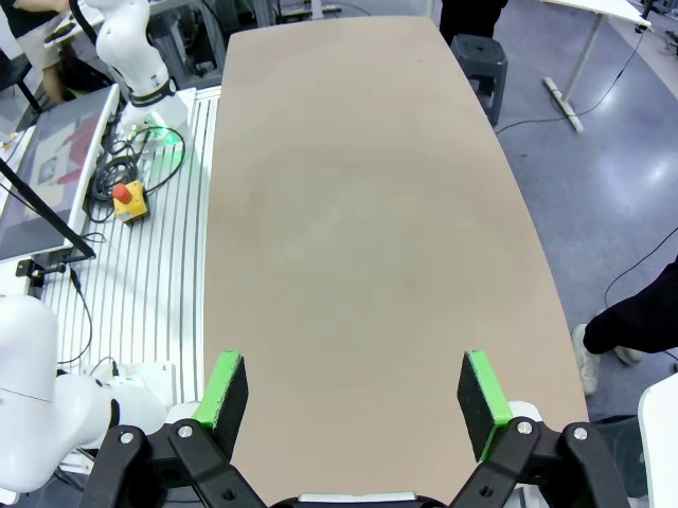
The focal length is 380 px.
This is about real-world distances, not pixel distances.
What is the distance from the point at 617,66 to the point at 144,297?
357.1cm

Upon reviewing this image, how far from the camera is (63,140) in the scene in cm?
93.8

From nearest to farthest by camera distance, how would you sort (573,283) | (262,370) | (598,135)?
(262,370) < (573,283) < (598,135)

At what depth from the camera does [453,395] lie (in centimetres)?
53.2

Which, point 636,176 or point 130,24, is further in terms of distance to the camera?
point 636,176

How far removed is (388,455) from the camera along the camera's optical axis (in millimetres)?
498

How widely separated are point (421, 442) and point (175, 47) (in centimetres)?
220.5

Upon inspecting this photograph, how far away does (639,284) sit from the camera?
1.508 m

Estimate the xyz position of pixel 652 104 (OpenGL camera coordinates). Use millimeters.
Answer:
(2449, 1246, -2105)

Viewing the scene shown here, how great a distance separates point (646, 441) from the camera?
47.2 cm

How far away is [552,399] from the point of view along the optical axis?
20.41 inches

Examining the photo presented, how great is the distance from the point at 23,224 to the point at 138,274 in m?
0.443

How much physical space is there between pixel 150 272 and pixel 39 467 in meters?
0.554

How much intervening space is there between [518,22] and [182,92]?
2.867 m

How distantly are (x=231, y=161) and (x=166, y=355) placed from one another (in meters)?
0.415

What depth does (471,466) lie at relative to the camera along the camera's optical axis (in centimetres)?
48.5

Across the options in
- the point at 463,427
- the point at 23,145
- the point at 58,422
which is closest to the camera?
the point at 58,422

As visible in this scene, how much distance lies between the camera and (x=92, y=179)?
0.914 metres

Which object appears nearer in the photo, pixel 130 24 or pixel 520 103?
pixel 130 24

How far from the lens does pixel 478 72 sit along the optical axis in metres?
1.678

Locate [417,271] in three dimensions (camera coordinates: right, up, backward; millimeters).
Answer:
(126, -15, -622)

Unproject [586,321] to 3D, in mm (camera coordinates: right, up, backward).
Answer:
(1091, -261, -1452)

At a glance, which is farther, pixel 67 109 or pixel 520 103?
pixel 520 103
